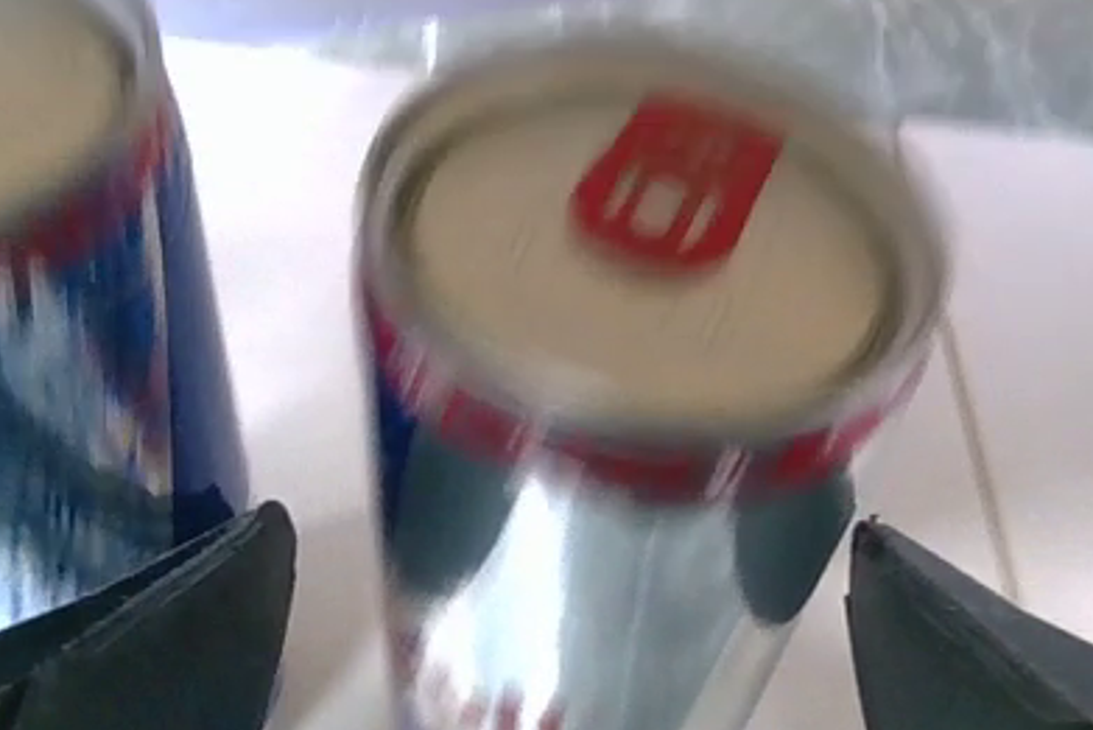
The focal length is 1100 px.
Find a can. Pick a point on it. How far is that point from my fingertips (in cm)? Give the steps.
Where the fingertips would meet: at (567, 543), depth ~ 14.9 cm
Can: at (649, 281), depth ~ 9.1 cm
Forward = object depth - fingertip depth = 9.1 - 14.9 = -5.8 cm
Right of the fingertips ~ 0.9 cm
Down from the fingertips ~ -2.9 cm
Total distance = sqrt(forward**2 + right**2 + down**2) = sqrt((-5.8)**2 + 0.9**2 + (-2.9)**2) = 6.5 cm
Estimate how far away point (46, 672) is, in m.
0.089
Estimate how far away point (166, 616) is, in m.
0.110
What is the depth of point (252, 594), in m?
0.136
